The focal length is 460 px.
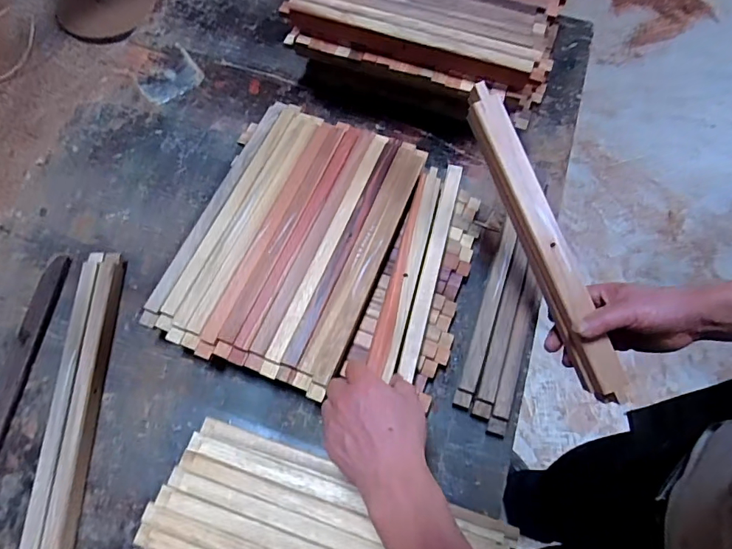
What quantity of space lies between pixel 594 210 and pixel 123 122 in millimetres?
1389

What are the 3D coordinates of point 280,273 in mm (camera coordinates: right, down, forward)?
(-106, -1, 570)

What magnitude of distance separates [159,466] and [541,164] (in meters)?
0.662

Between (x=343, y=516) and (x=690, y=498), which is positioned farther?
(x=343, y=516)

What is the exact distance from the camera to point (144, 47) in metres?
0.800

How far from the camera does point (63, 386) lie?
1.821 ft

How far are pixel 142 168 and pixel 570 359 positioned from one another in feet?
2.146

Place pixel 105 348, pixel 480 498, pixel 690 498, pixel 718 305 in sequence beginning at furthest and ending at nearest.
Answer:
pixel 105 348, pixel 480 498, pixel 718 305, pixel 690 498

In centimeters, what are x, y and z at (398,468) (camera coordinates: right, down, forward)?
(2.5, 15.3, 36.7)

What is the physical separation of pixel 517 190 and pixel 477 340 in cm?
19.0

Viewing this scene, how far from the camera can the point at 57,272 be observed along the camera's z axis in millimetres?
635

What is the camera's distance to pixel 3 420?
561 mm

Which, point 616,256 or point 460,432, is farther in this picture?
point 616,256

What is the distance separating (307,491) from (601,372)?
1.110 feet

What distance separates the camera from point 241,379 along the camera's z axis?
577 millimetres

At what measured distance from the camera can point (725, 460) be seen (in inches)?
14.06

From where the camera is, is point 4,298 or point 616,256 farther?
point 616,256

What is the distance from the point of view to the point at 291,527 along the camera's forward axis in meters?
0.484

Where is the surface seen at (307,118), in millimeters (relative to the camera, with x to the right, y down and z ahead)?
(-85, -226, 672)

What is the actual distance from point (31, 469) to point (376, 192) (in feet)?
1.738

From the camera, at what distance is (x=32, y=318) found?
0.607 metres

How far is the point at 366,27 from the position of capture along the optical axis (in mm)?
624

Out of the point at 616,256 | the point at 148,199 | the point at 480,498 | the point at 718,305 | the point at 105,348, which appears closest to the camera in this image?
the point at 718,305
